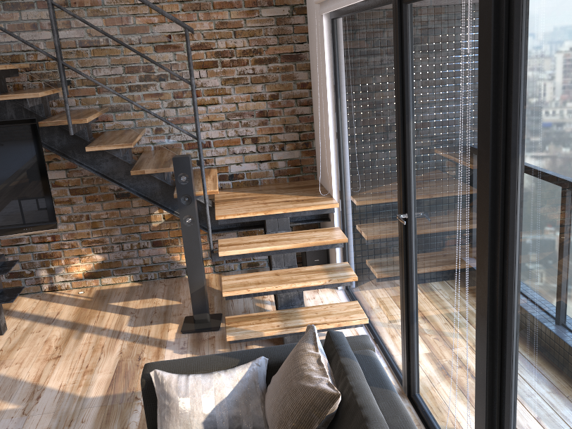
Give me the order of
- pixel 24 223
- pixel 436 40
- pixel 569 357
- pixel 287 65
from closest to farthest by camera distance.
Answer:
pixel 569 357 < pixel 436 40 < pixel 24 223 < pixel 287 65

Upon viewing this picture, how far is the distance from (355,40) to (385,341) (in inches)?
71.4

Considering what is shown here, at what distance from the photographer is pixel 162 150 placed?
5.04 meters

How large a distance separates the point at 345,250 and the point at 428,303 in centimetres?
185

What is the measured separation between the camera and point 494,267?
2.03m

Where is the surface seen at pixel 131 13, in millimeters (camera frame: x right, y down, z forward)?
(-1180, -1533, 4843)

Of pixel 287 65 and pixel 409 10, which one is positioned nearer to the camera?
pixel 409 10

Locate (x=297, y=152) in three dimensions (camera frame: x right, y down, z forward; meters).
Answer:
(0.10, -0.52, 5.25)

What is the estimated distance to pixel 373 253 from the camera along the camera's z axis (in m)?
3.83

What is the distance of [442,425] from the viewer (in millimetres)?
2846

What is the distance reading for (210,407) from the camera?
2.42 m

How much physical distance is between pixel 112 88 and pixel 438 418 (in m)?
2.78

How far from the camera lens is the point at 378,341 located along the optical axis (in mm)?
3903

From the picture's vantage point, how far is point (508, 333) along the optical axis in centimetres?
202

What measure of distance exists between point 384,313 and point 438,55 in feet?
5.72

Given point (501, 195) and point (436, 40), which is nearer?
point (501, 195)

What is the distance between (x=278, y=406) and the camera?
89.0 inches

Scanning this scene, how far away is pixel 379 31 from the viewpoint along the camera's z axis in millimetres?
3189

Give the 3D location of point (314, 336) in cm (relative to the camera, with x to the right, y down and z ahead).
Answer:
(11, 49, 247)

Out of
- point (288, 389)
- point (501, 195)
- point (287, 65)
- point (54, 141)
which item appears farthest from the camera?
point (287, 65)

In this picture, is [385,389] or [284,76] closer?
[385,389]

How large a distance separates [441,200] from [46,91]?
9.41 ft

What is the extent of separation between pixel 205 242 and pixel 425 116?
3050mm
